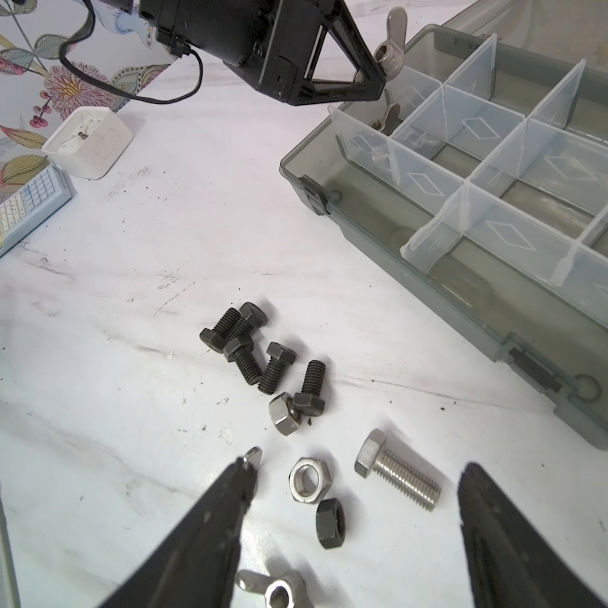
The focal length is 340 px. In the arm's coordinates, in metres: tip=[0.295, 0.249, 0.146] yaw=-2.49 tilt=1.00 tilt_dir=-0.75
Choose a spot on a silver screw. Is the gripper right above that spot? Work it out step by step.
Silver screw: pixel (397, 473)
Spot straight below the gripper: (402, 485)
Offset right in the image ≈ -0.003 m
Offset up in the image ≈ 0.006 m
Image right, in the arm's axes = (cos(yaw), sin(yaw)) = (cos(-2.49), sin(-2.49)) = (-0.795, -0.606)
Image up, in the arm's axes = (-sin(yaw), cos(yaw)) = (0.606, -0.795)
Move = offset right · image right + offset up · image up = -0.003 · (-0.795, -0.606) + 0.006 · (0.606, -0.795) = (0.006, -0.003) m
New position = tip + move = (0.295, 0.249) + (0.006, -0.003) = (0.301, 0.246) m
Length of the move = √(0.006² + (-0.003)²) = 0.007 m
Lined up (within 0.02 m)? 0.007 < 0.02, so yes
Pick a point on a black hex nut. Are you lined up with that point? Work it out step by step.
Black hex nut: pixel (330, 523)
Spot straight below the gripper: (402, 485)
Offset right in the image ≈ -0.043 m
Offset up in the image ≈ -0.016 m
Image right, in the arm's axes = (cos(yaw), sin(yaw)) = (cos(-2.49), sin(-2.49)) = (-0.795, -0.606)
Image up, in the arm's axes = (-sin(yaw), cos(yaw)) = (0.606, -0.795)
Move = offset right · image right + offset up · image up = -0.043 · (-0.795, -0.606) + (-0.016) · (0.606, -0.795) = (0.024, 0.039) m
New position = tip + move = (0.295, 0.249) + (0.024, 0.039) = (0.319, 0.288) m
Length of the move = √(0.024² + 0.039²) = 0.046 m
Lined up (within 0.02 m)? 0.046 ≥ 0.02, so no
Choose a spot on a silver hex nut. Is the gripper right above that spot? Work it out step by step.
Silver hex nut: pixel (309, 481)
Spot straight below the gripper: (402, 485)
Offset right in the image ≈ -0.064 m
Offset up in the image ≈ 0.004 m
Image right, in the arm's axes = (cos(yaw), sin(yaw)) = (cos(-2.49), sin(-2.49)) = (-0.795, -0.606)
Image up, in the arm's axes = (-sin(yaw), cos(yaw)) = (0.606, -0.795)
Move = offset right · image right + offset up · image up = -0.064 · (-0.795, -0.606) + 0.004 · (0.606, -0.795) = (0.053, 0.036) m
New position = tip + move = (0.295, 0.249) + (0.053, 0.036) = (0.348, 0.285) m
Length of the move = √(0.053² + 0.036²) = 0.064 m
Lined up (within 0.02 m)? 0.064 ≥ 0.02, so no
